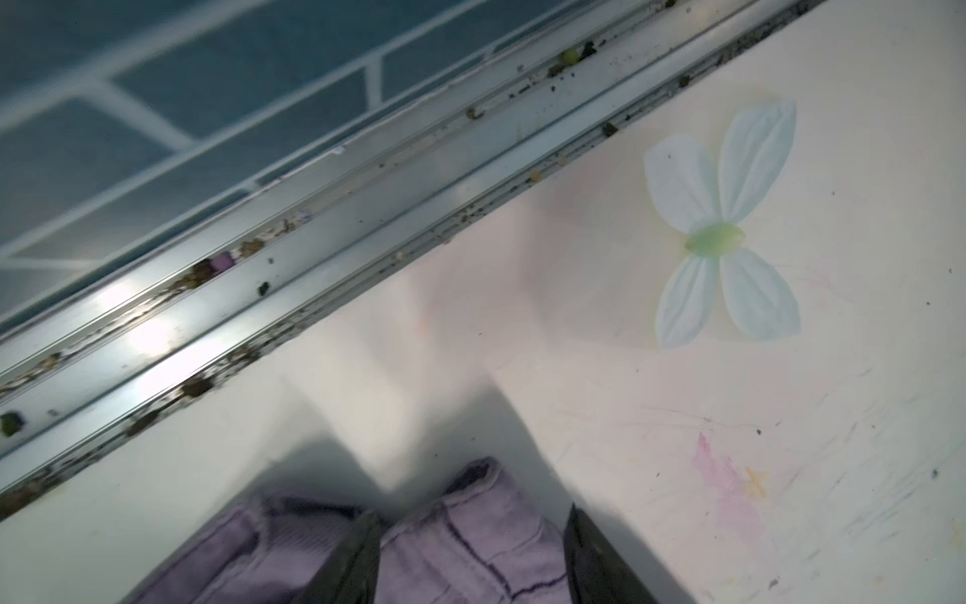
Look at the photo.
pre-approach fingertip alignment for the cloth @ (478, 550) - 3 mm right and 37 mm down
end effector to the cloth axial - 15 mm
